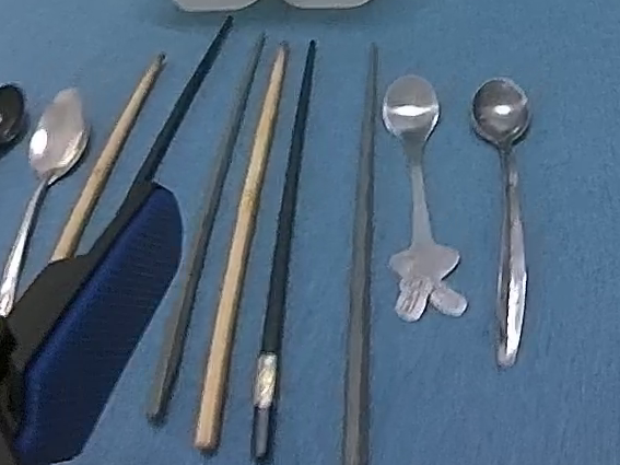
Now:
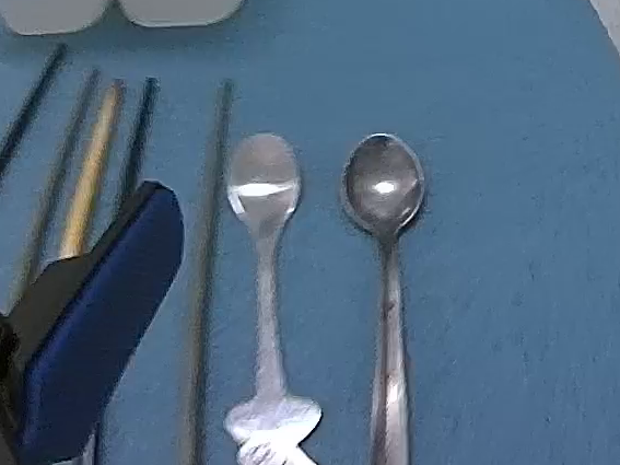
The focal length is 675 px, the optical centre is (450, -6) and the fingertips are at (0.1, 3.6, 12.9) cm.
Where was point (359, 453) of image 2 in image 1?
[488, 284]
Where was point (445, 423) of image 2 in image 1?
[552, 273]
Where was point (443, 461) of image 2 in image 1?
[550, 297]
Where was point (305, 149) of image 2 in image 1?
[441, 87]
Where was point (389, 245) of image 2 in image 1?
[507, 150]
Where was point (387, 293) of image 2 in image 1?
[508, 181]
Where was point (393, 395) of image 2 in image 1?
[514, 243]
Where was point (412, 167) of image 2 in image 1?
[521, 98]
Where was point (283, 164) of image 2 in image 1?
[426, 95]
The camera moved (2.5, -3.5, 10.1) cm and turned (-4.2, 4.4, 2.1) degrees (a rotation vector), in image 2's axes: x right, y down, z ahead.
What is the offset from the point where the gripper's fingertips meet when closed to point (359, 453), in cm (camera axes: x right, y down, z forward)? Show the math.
In image 1: (488, 284)
Lens distortion: too large to triangulate
Estimated depth ≈ 15.9 cm
Right of the camera ≈ -2.6 cm
Down from the camera ≈ 13.1 cm
From the fingertips = (right, down, depth) - fingertips = (-2.6, 13.1, 15.9) - (0.1, 3.6, 12.9) = (-2.7, 9.5, 3.0) cm
Is that point where the fingertips would close? no
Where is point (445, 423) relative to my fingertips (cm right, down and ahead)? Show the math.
In image 1: (552, 273)
Lens distortion: too large to triangulate
Estimated depth ≈ 16.7 cm
Right of the camera ≈ -0.1 cm
Down from the camera ≈ 12.4 cm
From the fingertips = (right, down, depth) - fingertips = (-0.1, 12.4, 16.7) - (0.1, 3.6, 12.9) = (-0.2, 8.8, 3.8) cm
Is that point where the fingertips would close? no
